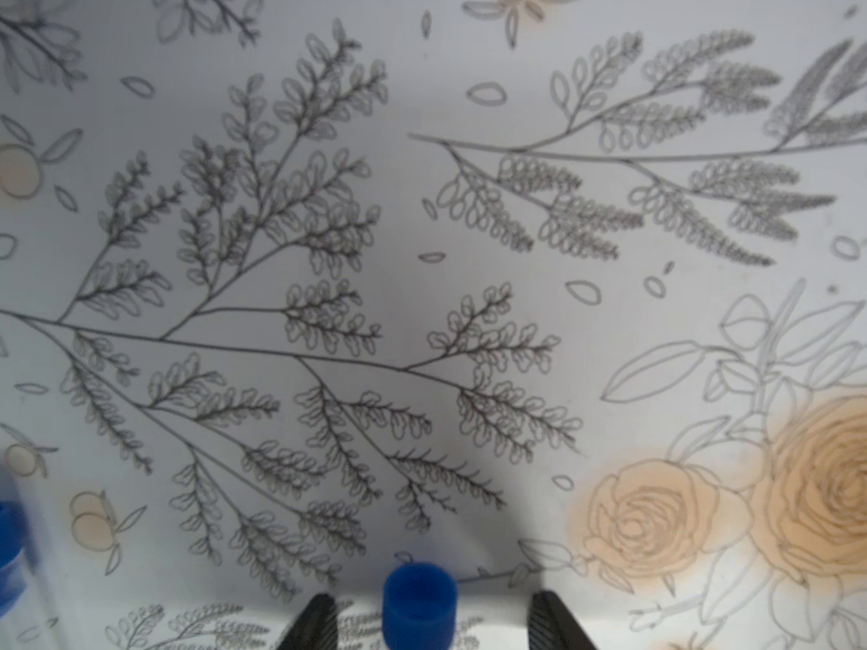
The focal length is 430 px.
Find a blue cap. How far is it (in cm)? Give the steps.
Position in the image: (419, 588)
Edges: (383, 611), (455, 615)
Apparent span = √((455 − 383)² + (615 − 611)²) = 72 px
Real span ≈ 1.4 cm
Distance from the camera = focal length × real span / apparent span = 430 × 1.4 / 72 = 8.4 cm
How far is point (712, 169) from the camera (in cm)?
7.7
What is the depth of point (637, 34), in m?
0.07
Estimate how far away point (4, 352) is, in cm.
8.7
